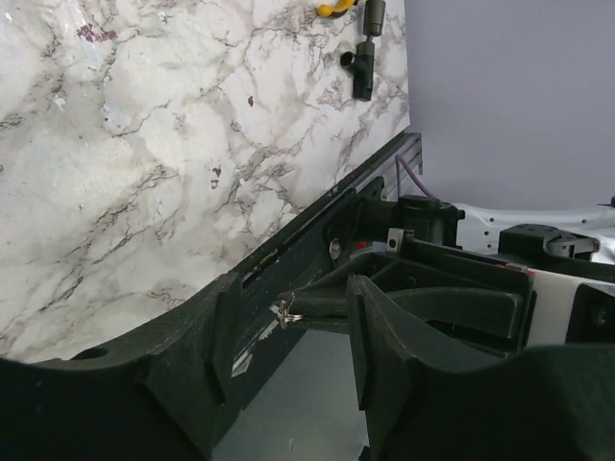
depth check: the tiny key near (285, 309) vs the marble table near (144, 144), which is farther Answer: marble table
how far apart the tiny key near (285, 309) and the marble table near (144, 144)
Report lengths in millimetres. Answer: 164
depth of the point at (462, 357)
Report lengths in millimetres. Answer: 69
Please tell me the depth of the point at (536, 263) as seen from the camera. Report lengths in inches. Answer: 11.5
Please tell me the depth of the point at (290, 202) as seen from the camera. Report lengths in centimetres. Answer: 43.4
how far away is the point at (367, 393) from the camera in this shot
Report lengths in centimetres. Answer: 10.8
